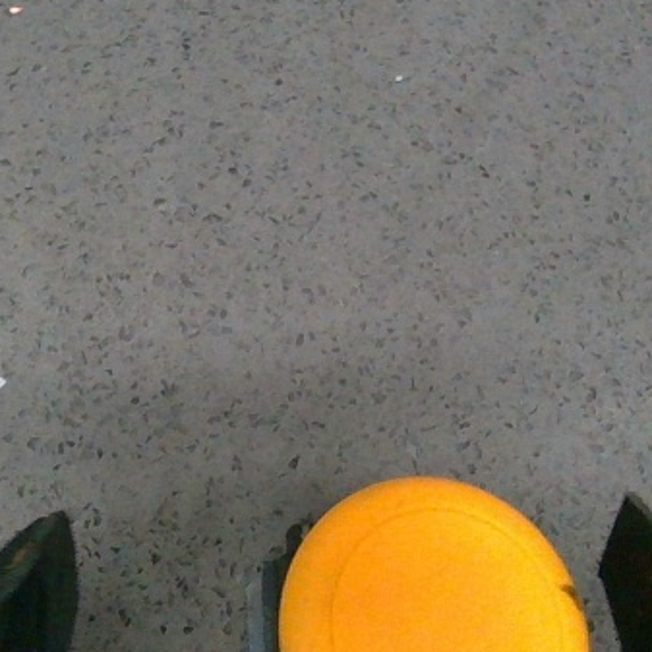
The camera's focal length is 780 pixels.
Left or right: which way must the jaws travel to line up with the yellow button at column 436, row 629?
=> Right.
